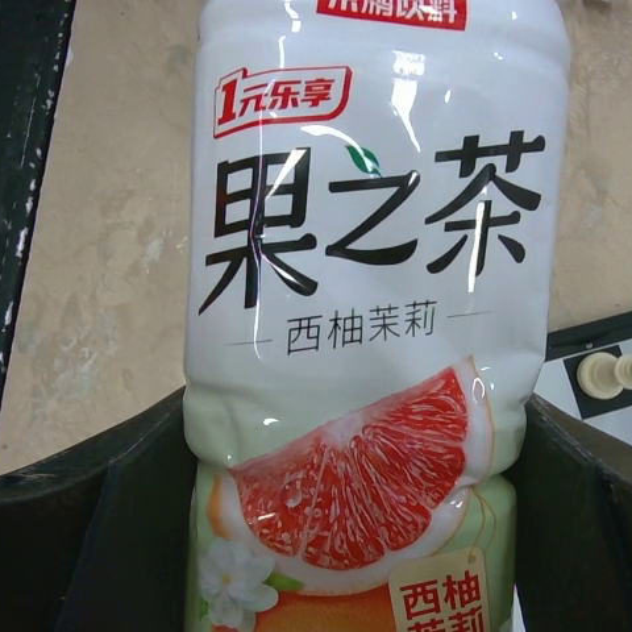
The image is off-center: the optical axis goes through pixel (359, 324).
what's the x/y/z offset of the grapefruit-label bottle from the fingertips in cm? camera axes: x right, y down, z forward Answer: (0.5, -5.0, -5.9)
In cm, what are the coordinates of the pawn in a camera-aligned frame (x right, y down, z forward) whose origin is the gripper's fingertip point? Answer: (13.2, 0.9, 12.4)
